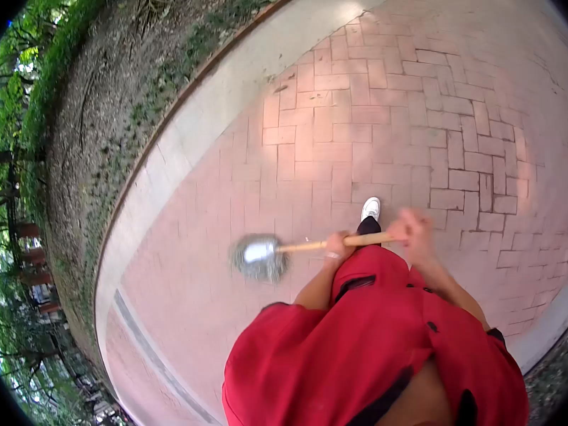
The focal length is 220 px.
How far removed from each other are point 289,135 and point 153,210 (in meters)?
1.443

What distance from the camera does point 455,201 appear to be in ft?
3.215

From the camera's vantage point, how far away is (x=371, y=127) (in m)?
1.117

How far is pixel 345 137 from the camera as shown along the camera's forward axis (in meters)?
1.175

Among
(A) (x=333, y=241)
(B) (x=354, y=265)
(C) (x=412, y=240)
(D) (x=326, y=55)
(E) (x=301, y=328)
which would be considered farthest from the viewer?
(D) (x=326, y=55)

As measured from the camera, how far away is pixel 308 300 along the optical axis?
462mm

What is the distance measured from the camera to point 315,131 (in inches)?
48.43

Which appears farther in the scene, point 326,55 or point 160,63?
point 160,63

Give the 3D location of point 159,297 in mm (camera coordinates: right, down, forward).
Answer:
(-1302, 887, 1896)

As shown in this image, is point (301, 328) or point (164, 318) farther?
point (164, 318)

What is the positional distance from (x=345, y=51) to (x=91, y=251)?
4141 millimetres

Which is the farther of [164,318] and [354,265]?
[164,318]

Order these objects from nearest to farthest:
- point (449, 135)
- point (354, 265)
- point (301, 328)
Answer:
point (301, 328) → point (354, 265) → point (449, 135)

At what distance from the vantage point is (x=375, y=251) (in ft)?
1.722

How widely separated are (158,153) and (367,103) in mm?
1793

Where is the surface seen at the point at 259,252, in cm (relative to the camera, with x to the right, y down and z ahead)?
(-15.3, 24.9, 135.6)

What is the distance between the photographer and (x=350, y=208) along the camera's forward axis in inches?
47.40

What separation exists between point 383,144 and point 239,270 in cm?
120.2

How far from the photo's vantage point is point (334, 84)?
114.9 cm

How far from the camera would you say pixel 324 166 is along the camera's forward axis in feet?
4.080

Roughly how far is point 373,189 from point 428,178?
13.40 inches

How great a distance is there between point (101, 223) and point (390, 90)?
347.7cm

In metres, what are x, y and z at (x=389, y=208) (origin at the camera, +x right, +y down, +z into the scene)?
(0.592, -0.025, 1.137)
